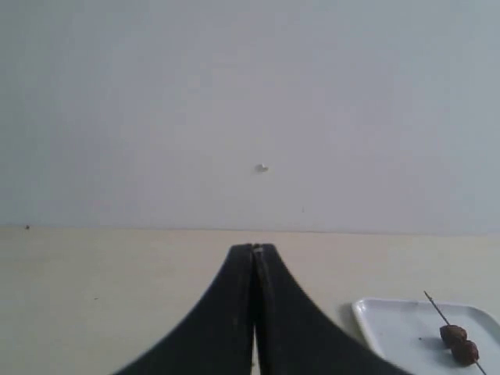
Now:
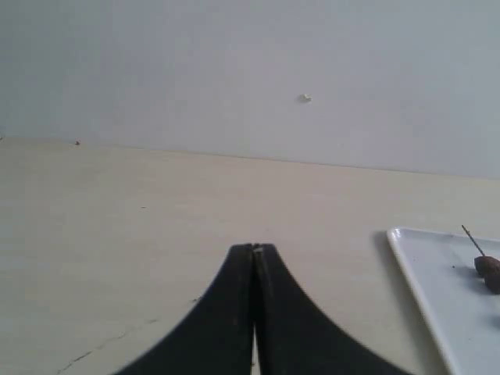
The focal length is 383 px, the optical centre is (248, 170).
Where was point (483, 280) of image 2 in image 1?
[450, 351]
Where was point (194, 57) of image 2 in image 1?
[151, 135]
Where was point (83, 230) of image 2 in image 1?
[27, 331]
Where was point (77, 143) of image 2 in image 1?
[27, 227]
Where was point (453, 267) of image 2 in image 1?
[420, 339]
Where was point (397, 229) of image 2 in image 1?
[362, 300]
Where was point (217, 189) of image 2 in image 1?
[177, 269]
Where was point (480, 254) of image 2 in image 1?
[445, 322]
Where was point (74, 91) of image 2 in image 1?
[25, 174]
